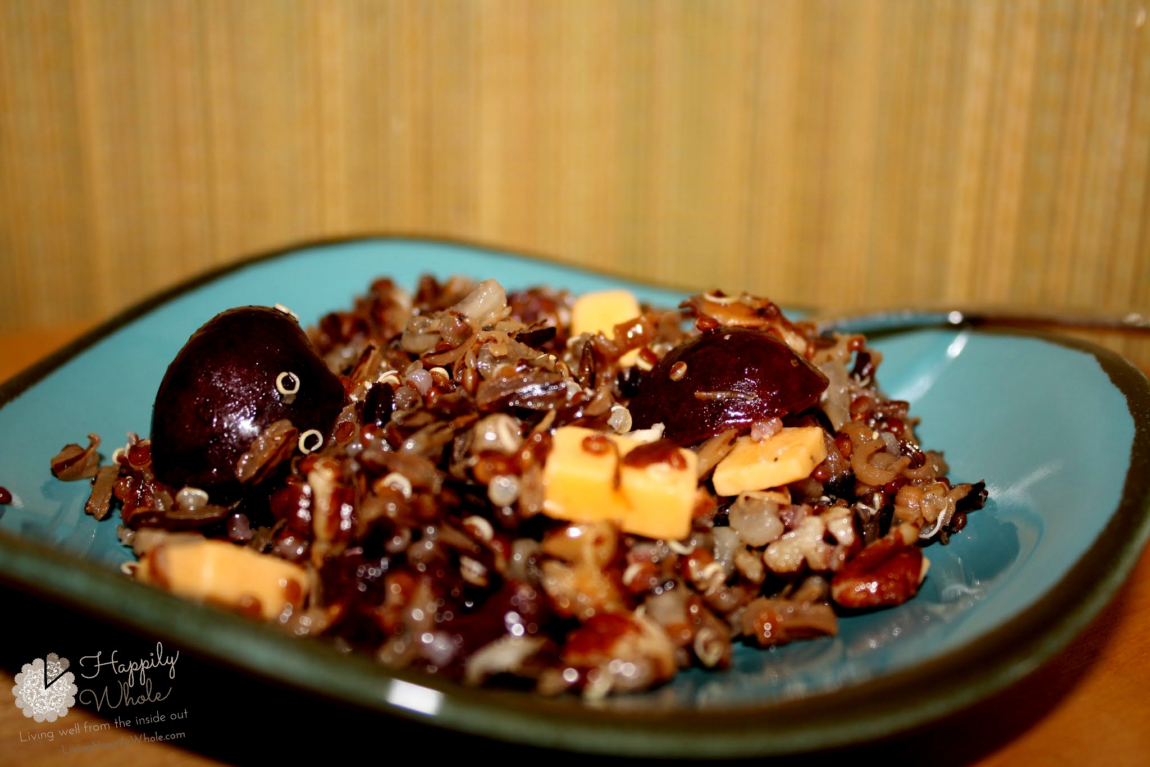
<question>Find the distance between the dark red cherry half at (237, 396) and the camera. No need to be exact. Write numbers in words.</question>
<answer>fifteen centimetres</answer>
<question>Distance, the yellow cheese cube at (226, 574) to the pecan piece at (882, 571)? No need to be exact. Write numbers in words.</question>
<answer>seven centimetres</answer>
<question>Where along the depth axis is the yellow cheese cube at (226, 574), counting from the camera? No need to be exact. Write numbers in words.</question>
<answer>thirteen centimetres</answer>
<question>I need to know: is the pecan piece at (882, 571) over 7 centimetres from the camera?</question>
<answer>yes</answer>
<question>I need to know: is the surface at (826, 481) over 40 centimetres from the camera?</question>
<answer>no</answer>
<question>How far would I have to move to get from the dark red cherry half at (237, 396) to the surface at (827, 494) in a straight line? No need to be exact. Write numbers in words.</question>
<answer>seven centimetres</answer>
<question>Quick check: how far is the surface at (826, 481) from the surface at (219, 502)? No need to be exact. Write numbers in words.</question>
<answer>seven centimetres</answer>
